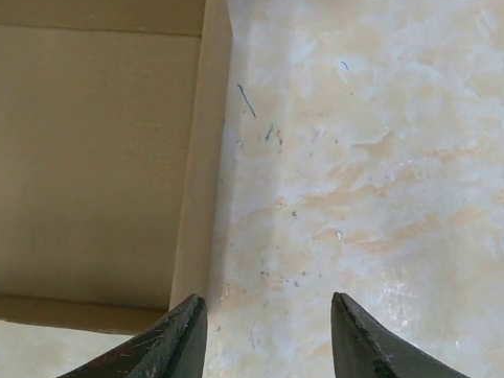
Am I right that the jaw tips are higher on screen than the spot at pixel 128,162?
no

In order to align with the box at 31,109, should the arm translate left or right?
left

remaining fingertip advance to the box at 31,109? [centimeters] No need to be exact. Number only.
17

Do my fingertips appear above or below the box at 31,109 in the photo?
below

